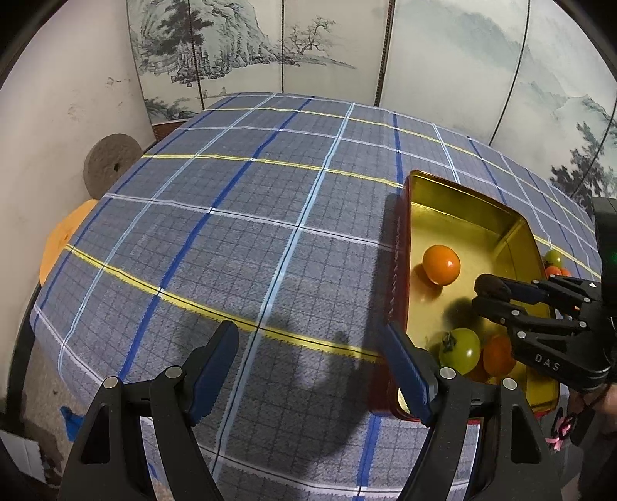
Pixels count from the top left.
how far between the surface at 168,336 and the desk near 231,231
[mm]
121mm.
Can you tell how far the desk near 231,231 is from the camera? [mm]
232mm.
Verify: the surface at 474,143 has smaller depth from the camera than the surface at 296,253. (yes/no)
No.
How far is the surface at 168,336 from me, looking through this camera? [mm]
166mm.
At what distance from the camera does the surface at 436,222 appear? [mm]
248mm.
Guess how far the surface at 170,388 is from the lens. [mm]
61mm.
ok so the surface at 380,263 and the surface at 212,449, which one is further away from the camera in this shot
The surface at 380,263.
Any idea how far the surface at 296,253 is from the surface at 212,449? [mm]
183mm.
